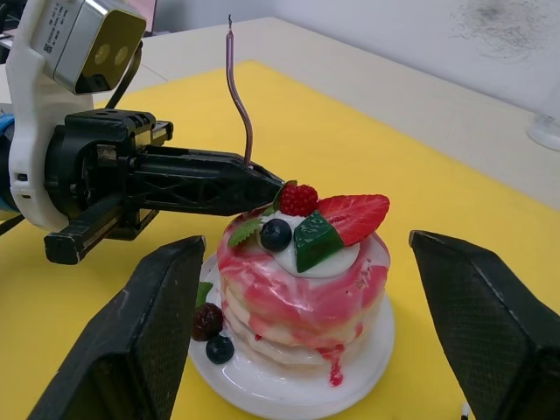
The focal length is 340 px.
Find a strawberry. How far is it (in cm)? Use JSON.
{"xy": [353, 215], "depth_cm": 15.4}
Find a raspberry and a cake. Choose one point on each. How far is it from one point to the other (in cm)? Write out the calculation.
Raspberry: pixel (299, 200), depth ~ 15.8 cm
Cake: pixel (301, 281), depth ~ 14.4 cm
Offset in the image plane ~ 3.5 cm
Depth offset = 15.8 - 14.4 = 1.4 cm
Total distance = sqrt(offset in the image plane**2 + depth offset**2) = sqrt(3.5**2 + 1.4**2) = 3.8 cm
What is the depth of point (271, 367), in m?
0.169
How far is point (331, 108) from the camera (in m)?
0.421
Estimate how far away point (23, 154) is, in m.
0.141
